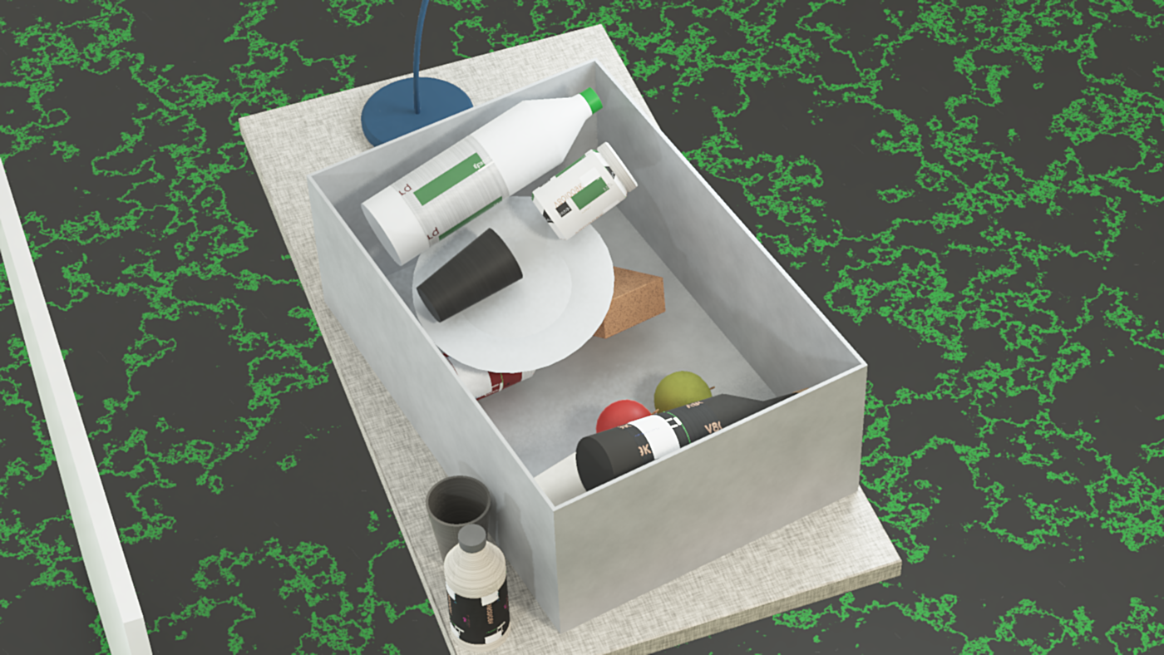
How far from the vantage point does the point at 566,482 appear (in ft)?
10.18

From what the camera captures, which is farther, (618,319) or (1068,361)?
(1068,361)

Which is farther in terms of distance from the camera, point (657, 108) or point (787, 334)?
point (657, 108)

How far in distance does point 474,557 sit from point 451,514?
185 mm

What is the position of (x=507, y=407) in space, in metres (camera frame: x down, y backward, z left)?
(0.097, -3.267, 0.090)

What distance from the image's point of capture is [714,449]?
2.96 m

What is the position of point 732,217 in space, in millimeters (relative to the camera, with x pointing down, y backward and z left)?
(-129, -3169, -176)

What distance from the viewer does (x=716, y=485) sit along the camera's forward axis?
3.01 metres

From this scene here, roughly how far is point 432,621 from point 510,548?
3.274ft

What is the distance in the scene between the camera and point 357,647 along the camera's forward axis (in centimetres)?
402.8

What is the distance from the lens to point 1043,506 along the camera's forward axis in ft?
13.68

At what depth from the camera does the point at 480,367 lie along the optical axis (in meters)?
3.19

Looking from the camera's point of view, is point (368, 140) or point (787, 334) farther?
point (368, 140)

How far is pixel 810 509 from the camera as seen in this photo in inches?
123.68

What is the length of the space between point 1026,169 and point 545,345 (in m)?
1.70

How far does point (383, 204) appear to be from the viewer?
321.0 centimetres

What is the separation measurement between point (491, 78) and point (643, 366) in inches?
22.27
